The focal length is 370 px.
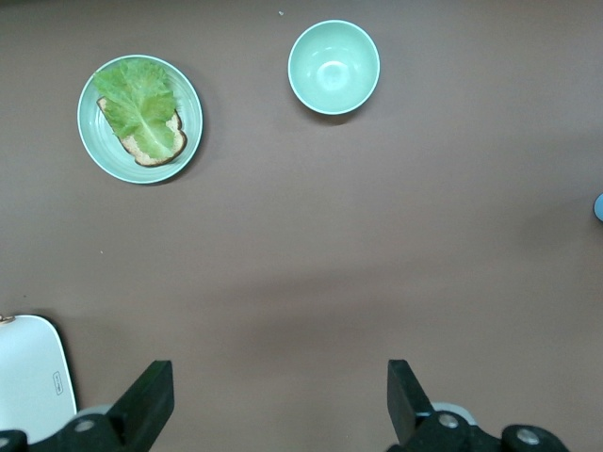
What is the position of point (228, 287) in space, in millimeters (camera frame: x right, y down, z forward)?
(-130, 99, 626)

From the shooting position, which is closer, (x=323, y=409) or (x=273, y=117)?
(x=273, y=117)

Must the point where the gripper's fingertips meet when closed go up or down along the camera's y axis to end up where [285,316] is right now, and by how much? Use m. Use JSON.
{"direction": "down", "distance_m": 0.087}

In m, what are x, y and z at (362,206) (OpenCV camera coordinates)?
(0.096, -0.039, 0.608)

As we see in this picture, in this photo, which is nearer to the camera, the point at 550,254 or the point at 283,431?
the point at 550,254

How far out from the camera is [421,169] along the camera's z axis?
600mm

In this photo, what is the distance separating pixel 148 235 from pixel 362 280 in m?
0.37

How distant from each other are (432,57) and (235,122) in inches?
13.19

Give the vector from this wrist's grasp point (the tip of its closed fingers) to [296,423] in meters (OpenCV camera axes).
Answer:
(-0.004, 0.284, 0.486)

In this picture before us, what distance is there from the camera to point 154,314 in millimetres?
634

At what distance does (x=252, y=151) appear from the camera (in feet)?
1.97

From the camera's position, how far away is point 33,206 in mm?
617

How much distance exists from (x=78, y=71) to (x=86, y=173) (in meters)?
0.17

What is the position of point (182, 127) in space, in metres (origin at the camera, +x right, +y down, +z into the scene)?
(-0.199, -0.167, 0.593)

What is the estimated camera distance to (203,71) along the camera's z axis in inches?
23.19

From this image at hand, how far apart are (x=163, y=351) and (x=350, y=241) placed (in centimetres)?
38.0

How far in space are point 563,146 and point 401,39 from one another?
318 millimetres

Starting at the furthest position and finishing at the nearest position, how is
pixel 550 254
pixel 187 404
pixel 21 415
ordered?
pixel 187 404 > pixel 550 254 > pixel 21 415

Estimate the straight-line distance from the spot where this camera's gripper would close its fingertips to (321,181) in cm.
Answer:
46.5

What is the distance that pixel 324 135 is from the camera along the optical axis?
0.60 meters

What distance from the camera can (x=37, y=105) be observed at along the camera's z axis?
1.965ft

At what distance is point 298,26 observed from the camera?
0.58m

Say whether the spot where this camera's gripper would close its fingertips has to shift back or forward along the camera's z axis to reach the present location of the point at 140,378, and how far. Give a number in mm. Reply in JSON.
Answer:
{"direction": "back", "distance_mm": 33}

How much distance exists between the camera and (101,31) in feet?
1.92

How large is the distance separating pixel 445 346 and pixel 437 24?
533 mm

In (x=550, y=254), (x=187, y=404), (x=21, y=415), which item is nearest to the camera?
(x=21, y=415)
